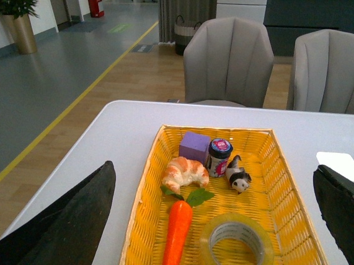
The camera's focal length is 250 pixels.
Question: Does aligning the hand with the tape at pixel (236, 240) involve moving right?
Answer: yep

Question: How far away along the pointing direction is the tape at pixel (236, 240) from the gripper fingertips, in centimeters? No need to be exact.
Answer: 18 cm

